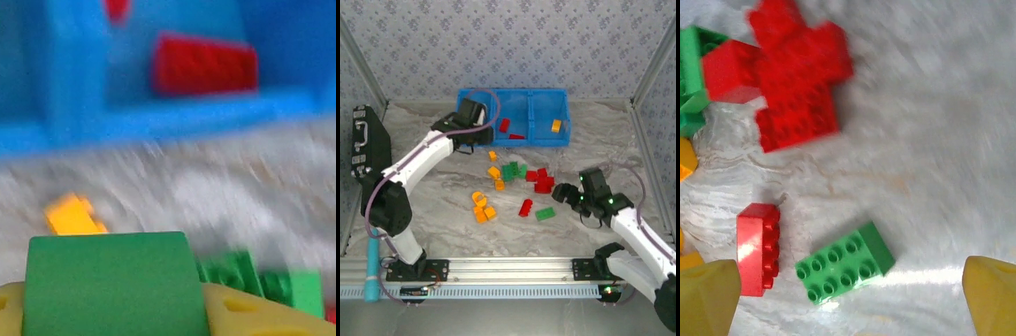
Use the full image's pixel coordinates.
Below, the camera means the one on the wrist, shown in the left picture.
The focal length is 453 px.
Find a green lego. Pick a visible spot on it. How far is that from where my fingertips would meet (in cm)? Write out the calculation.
Where the fingertips would meet: pixel (114, 310), depth ≈ 9.3 cm
Green lego: pixel (112, 278), depth ≈ 7.7 cm
Ahead = object depth - fingertip depth = 7.7 - 9.3 = -1.6 cm
Right of the fingertips ≈ -0.1 cm
Down from the fingertips ≈ -1.2 cm
Straight-line distance = sqrt(ahead^2 + right^2 + down^2) = sqrt((-1.6)^2 + (-0.1)^2 + (-1.2)^2) = 2.0 cm
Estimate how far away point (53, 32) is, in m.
0.176
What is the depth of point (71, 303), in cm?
7.7
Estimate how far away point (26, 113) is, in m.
0.275
